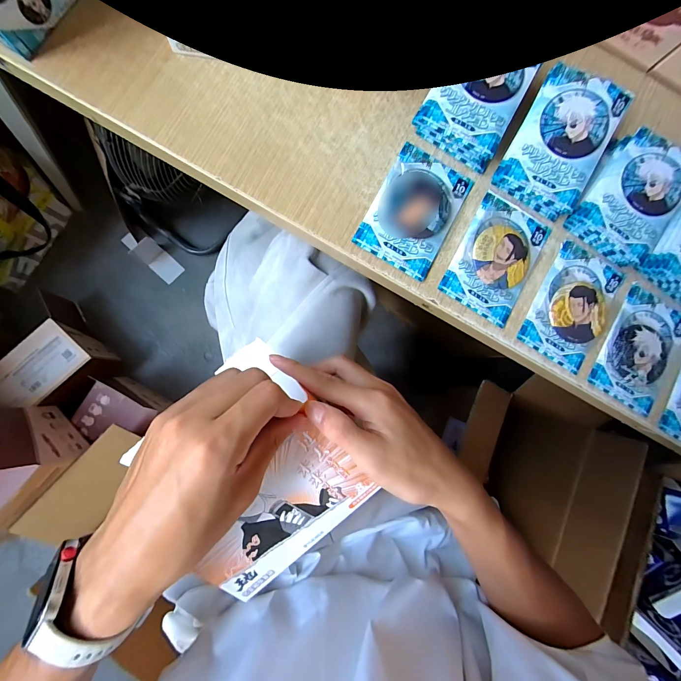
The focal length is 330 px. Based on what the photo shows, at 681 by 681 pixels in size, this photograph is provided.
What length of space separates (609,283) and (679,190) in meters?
0.092

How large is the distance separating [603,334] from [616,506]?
1.609 feet

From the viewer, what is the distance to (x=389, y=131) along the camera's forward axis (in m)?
0.284

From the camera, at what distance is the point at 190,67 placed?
26.4 centimetres

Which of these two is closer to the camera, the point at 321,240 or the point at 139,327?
the point at 321,240

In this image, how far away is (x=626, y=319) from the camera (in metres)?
0.308

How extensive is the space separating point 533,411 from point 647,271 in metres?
0.582

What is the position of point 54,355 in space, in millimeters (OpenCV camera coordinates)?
(-675, 35, 768)

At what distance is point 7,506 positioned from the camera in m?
0.651

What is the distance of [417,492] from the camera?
224mm

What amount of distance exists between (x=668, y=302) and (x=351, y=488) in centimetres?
34.8

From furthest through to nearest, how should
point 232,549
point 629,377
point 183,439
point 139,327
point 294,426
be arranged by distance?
point 139,327 > point 629,377 > point 232,549 > point 294,426 > point 183,439

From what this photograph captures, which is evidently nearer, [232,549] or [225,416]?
[225,416]

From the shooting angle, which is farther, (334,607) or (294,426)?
(334,607)

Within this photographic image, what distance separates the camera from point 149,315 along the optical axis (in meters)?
0.971

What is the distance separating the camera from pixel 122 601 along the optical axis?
0.165m

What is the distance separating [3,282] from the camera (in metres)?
0.844

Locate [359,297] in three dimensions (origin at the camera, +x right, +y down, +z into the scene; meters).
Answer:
(0.022, -0.049, 0.374)

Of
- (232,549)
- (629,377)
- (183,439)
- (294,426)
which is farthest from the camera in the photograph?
(629,377)

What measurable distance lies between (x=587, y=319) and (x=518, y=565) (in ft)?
0.710

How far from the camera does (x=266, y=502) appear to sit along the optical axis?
25.9cm

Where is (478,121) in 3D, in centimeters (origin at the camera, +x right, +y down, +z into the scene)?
(11.2, -17.9, 26.6)

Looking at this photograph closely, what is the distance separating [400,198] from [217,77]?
0.180 m
